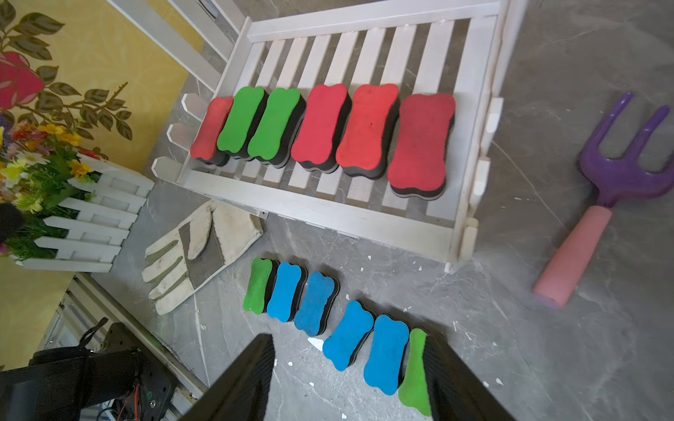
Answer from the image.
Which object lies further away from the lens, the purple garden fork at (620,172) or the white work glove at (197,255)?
I'd go with the white work glove.
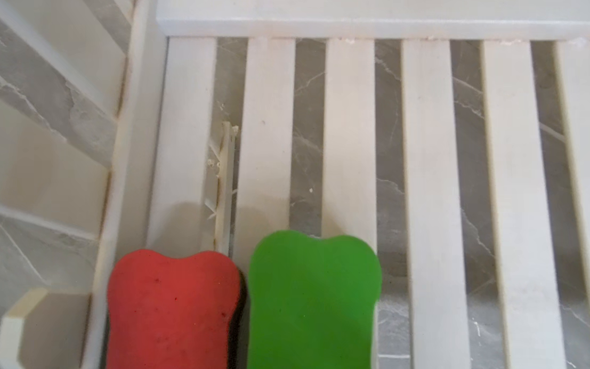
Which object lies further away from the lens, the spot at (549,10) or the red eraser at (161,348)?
I'd go with the spot at (549,10).
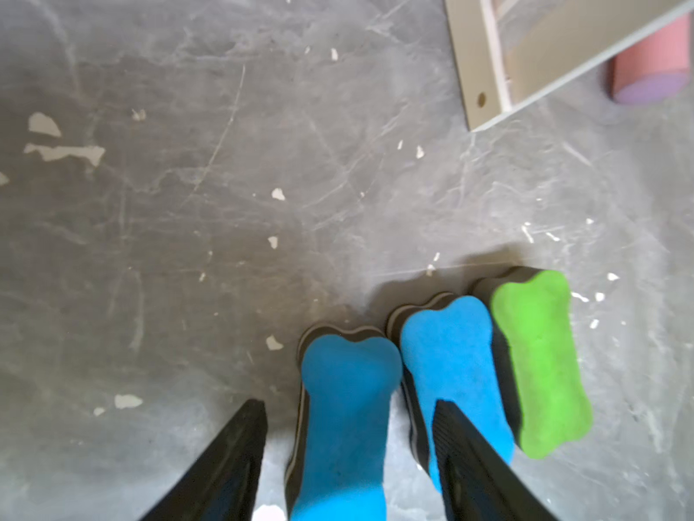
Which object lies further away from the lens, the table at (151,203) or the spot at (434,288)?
I'd go with the spot at (434,288).
